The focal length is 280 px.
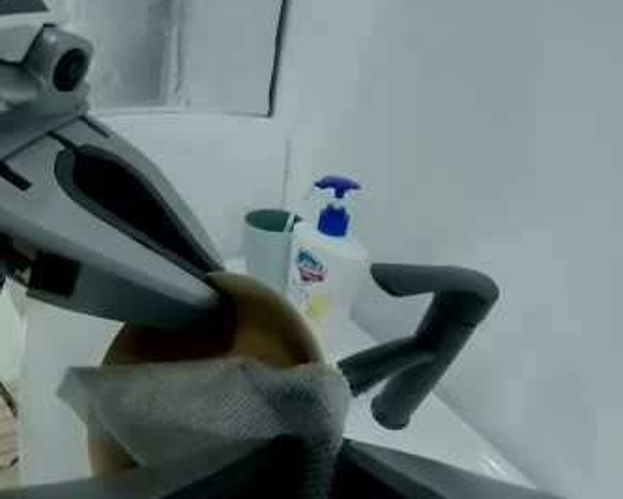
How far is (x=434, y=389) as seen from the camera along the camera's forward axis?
0.308m

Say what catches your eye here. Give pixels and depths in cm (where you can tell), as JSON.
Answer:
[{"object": "cloth", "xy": [217, 399]}, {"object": "bowl", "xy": [259, 314], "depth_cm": 11.1}]

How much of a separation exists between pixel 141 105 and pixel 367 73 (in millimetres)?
355

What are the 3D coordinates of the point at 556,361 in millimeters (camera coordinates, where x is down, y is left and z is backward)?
(97, -231, -199)

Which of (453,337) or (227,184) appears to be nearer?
(453,337)

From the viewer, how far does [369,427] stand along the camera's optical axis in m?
0.252

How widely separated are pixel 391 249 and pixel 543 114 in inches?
8.77

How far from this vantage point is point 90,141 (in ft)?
0.337

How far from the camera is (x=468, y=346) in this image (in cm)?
27.6

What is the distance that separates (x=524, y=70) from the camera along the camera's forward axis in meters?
0.206

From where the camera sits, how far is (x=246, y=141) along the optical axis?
0.479 m

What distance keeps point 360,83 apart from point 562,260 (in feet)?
1.068

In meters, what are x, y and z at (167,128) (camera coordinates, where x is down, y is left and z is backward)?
(-0.192, 0.219, -0.400)

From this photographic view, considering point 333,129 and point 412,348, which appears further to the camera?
point 333,129

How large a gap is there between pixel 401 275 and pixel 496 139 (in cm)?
19.1

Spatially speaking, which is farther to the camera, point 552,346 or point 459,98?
point 459,98

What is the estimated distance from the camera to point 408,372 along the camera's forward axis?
0.221 metres

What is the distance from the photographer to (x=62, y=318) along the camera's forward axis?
0.291m
